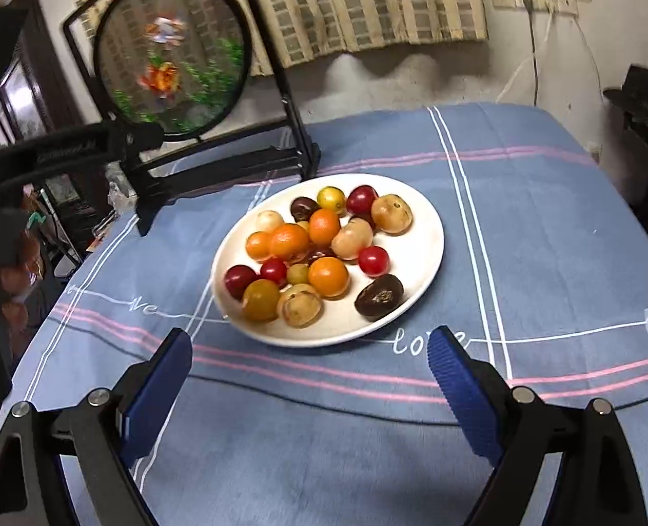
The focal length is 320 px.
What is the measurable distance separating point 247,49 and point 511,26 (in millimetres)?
904

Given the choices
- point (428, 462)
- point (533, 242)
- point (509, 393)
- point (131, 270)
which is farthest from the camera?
point (131, 270)

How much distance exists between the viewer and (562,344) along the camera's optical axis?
202 mm

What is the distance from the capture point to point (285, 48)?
79.4 centimetres

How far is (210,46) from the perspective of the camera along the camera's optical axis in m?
0.36

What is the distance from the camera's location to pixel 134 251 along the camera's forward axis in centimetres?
49.4

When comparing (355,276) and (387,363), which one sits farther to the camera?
(355,276)

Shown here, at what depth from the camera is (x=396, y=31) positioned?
753 mm

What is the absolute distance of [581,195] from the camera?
29.4 cm

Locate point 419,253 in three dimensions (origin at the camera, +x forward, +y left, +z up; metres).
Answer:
(0.309, -0.096, 0.009)

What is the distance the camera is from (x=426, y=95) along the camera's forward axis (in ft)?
3.09

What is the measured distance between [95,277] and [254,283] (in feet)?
1.26

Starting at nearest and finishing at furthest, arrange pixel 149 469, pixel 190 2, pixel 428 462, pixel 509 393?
pixel 509 393, pixel 428 462, pixel 149 469, pixel 190 2

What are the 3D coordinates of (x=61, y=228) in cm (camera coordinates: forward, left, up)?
(145.9, 163.9, 18.6)

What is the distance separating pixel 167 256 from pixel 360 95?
884 millimetres

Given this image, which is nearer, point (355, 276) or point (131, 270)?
point (355, 276)

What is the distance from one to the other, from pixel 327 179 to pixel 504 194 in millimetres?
235

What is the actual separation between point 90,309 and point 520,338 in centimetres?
57.0

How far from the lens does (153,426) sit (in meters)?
0.08

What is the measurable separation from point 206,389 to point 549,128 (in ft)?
2.08

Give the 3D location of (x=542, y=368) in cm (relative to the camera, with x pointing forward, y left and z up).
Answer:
(19.7, -17.4, -8.7)

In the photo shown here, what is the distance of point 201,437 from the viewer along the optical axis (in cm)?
24.4

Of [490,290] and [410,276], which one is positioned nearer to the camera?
[490,290]
